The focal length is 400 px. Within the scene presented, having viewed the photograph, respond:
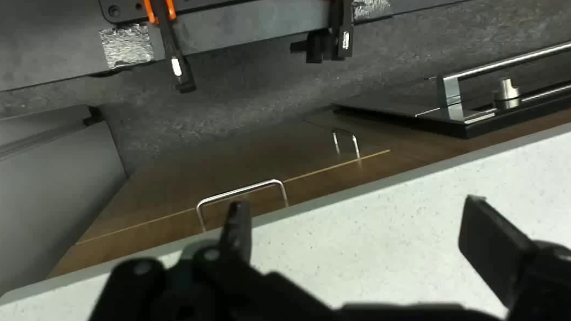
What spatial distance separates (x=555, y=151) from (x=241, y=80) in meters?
0.920

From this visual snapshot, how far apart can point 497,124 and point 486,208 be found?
1.260 feet

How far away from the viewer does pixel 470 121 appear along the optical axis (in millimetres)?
485

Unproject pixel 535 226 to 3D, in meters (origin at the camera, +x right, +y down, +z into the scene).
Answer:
(0.256, 0.068, 0.413)

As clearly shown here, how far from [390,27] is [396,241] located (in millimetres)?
1019

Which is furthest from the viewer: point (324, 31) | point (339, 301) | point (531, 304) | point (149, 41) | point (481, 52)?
point (481, 52)

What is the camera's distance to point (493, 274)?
138 mm

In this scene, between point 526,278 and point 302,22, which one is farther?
point 302,22

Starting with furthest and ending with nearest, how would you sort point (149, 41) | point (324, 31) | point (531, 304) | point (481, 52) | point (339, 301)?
point (481, 52), point (324, 31), point (149, 41), point (339, 301), point (531, 304)

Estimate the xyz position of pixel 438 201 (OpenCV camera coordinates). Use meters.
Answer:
(0.148, 0.040, 0.388)

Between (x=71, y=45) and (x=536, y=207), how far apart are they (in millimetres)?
506

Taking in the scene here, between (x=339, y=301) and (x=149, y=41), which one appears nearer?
(x=339, y=301)

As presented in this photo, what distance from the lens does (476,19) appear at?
1299mm

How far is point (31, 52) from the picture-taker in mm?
407

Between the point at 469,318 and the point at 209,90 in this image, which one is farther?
the point at 209,90

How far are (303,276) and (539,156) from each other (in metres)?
0.260

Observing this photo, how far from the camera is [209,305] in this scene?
0.373 feet

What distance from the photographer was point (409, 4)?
470mm

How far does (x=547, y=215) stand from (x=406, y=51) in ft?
3.136

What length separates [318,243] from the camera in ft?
1.227

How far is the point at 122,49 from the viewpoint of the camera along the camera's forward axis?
0.422m

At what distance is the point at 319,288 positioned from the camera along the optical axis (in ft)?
1.252

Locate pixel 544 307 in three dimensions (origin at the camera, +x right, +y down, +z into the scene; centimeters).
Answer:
(5.6, 3.2, 8.8)
